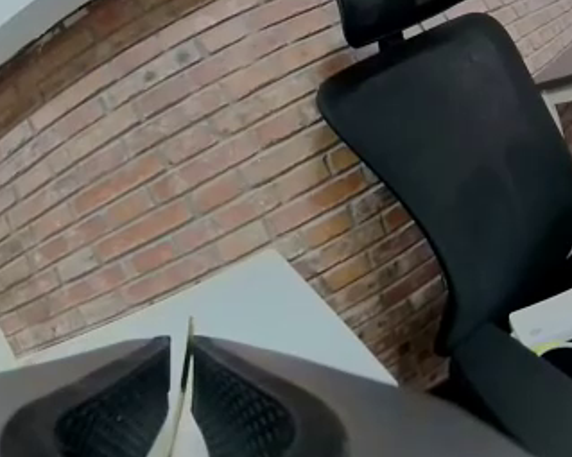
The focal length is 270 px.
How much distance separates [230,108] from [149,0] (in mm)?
331

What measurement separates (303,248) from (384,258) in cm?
20.9

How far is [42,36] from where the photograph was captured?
375mm

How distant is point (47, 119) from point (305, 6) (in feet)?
2.202

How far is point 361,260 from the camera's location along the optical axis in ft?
2.204

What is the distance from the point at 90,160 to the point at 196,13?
1.375ft

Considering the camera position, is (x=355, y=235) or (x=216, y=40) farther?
(x=355, y=235)

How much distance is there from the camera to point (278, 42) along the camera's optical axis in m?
0.544

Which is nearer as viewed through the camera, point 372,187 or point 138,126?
point 138,126

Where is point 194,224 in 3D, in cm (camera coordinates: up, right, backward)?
(0.6, -19.0, -55.4)

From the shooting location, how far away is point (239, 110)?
54.3 cm

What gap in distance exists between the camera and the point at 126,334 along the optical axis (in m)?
0.457

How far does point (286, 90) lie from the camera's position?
22.20 inches

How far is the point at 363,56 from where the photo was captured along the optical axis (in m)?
0.601

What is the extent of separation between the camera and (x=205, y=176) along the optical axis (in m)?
0.544

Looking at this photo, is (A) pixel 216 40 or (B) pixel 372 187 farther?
(B) pixel 372 187

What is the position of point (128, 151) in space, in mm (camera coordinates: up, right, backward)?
(166, -324, -491)
